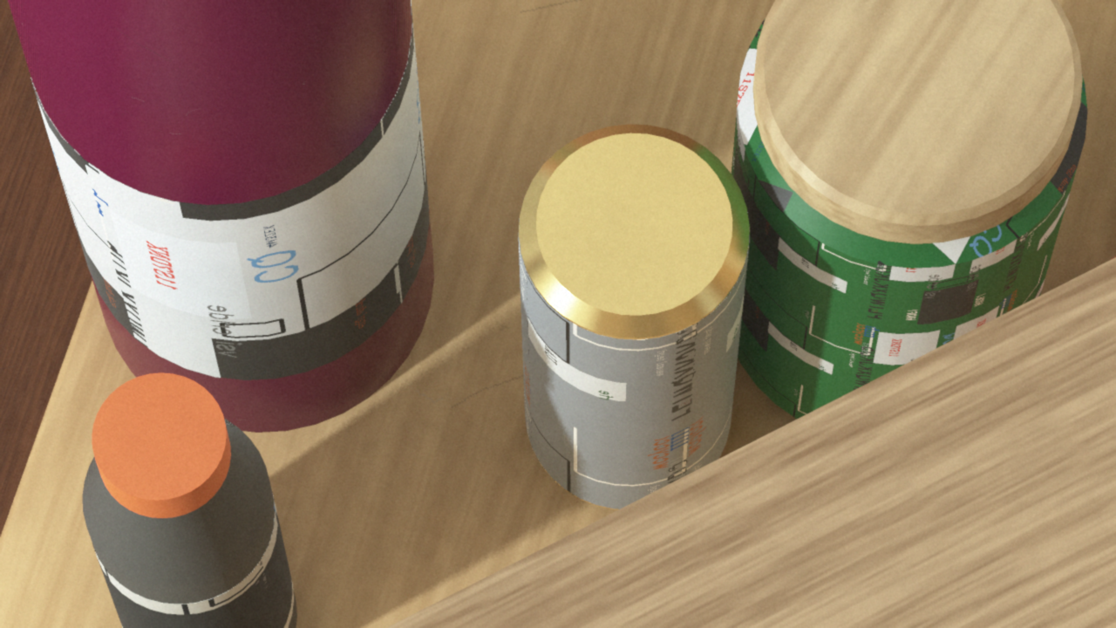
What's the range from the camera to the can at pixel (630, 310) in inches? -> approximately 37.0 inches
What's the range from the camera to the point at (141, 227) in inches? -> approximately 37.4 inches
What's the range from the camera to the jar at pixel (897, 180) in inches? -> approximately 36.8 inches
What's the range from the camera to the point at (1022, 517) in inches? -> approximately 28.3 inches
